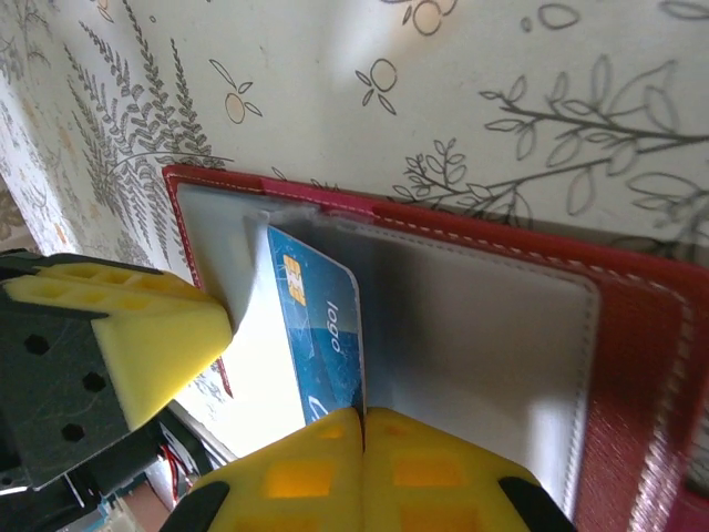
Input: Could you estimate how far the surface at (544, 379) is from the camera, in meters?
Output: 0.079 m.
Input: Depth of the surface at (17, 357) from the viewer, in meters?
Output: 0.114 m.
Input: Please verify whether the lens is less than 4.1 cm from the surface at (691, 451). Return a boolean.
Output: False
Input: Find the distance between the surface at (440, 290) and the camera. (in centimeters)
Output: 8.7 cm.
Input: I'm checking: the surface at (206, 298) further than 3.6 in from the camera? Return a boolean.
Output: True
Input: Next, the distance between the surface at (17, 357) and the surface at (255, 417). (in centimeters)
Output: 10.8 cm.
